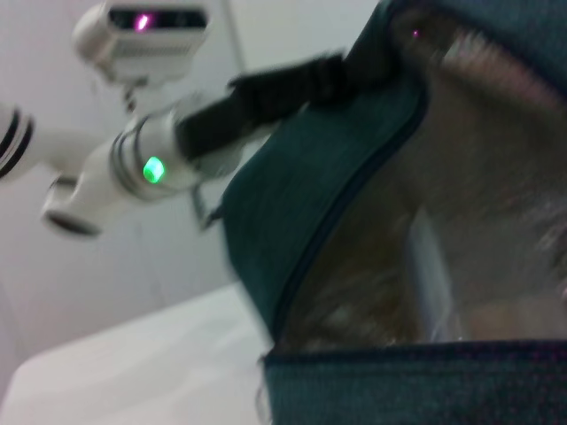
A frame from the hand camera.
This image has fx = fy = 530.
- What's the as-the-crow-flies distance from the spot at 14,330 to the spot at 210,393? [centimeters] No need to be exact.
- Somewhere around 100 cm.
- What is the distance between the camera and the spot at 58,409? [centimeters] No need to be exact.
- I'd say 52 cm.
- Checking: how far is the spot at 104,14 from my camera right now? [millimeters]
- It's 350 mm away.
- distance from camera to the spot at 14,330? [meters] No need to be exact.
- The depth is 1.29 m.
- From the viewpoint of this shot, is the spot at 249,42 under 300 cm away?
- yes
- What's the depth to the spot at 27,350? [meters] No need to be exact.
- Depth: 1.31 m.
